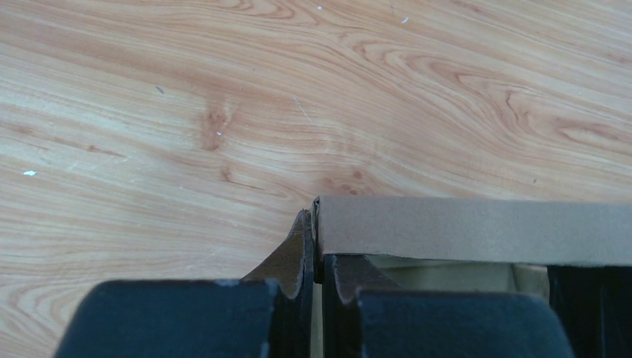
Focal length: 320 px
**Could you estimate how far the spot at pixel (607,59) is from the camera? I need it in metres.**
The spot at pixel (607,59) sits 0.257 m from the camera.

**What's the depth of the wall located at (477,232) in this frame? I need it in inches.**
The range from the camera to the wall located at (477,232) is 3.8 in.

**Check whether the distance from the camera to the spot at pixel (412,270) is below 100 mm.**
no

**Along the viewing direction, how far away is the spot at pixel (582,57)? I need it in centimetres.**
The estimated depth of the spot at pixel (582,57) from the camera is 25.4 cm.

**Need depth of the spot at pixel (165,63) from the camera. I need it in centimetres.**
The spot at pixel (165,63) has a depth from the camera of 20.2 cm.

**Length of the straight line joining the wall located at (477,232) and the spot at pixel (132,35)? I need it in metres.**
The wall located at (477,232) and the spot at pixel (132,35) sit about 0.228 m from each other.

